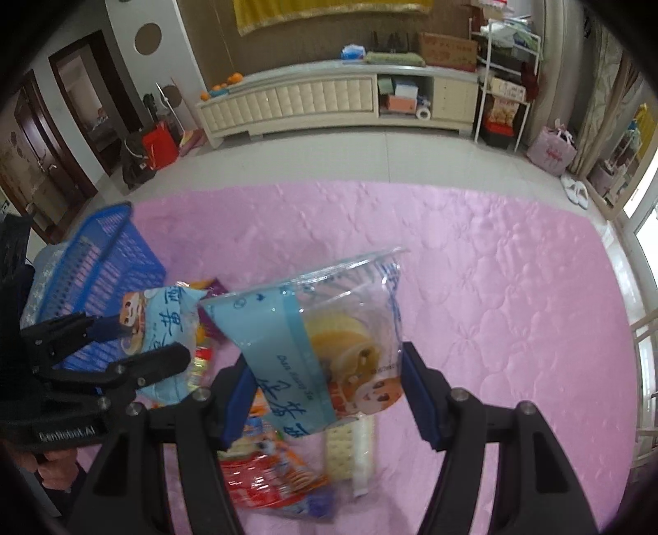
* **3D distance between the red packet at <267, 482> and point <422, 220> (meters):** 0.34
* **point <238, 327> vs the cracker pack at <350, 457> nearer camera:** point <238, 327>
* **point <395, 219> vs the red packet at <267, 482> farther:** point <395, 219>
* **dist point <395, 219> to the cracker pack at <350, 457> (meters):** 0.28
* **straight-line distance point <464, 179> to point <327, 380> (meters):** 1.15
* **distance point <429, 436> to point <325, 227> (meters):** 0.28
* **point <422, 220> observed depth (meters):** 0.31
* **measured depth of point <327, 380> (meters):** 0.10
